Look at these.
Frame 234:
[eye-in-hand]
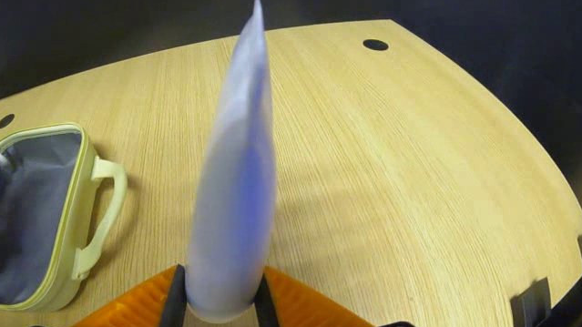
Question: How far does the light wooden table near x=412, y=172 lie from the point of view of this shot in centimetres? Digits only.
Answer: 37.7

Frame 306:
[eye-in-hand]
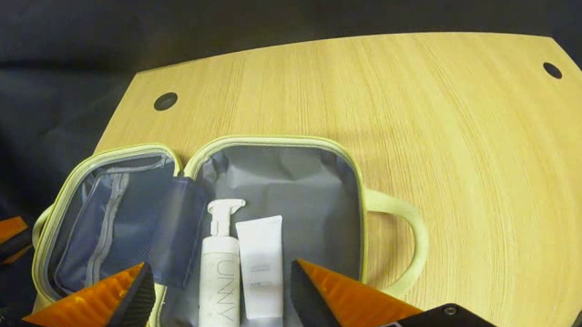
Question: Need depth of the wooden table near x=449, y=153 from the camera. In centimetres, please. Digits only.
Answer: 41.0

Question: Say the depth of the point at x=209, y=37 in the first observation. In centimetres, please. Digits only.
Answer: 57.2

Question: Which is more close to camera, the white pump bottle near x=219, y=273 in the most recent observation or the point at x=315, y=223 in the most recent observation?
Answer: white pump bottle near x=219, y=273 in the most recent observation

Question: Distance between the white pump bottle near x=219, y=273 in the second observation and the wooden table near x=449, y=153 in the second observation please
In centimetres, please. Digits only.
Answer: 37.4

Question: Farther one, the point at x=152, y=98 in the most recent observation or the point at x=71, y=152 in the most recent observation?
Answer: point at x=71, y=152 in the most recent observation

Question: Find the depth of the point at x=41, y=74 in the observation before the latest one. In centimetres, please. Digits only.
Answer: 46.8

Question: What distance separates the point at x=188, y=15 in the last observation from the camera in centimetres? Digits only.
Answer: 45.4

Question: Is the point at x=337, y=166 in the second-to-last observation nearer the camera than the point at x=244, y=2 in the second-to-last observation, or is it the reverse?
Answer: point at x=337, y=166 in the second-to-last observation

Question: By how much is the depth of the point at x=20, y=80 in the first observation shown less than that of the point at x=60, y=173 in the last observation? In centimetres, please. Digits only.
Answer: 27.8

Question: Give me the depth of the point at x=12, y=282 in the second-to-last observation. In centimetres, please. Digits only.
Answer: 21.5

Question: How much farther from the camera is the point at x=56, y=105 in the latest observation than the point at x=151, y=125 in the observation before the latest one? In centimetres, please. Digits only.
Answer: 16.4

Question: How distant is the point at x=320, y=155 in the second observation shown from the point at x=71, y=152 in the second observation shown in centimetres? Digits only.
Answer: 78.4

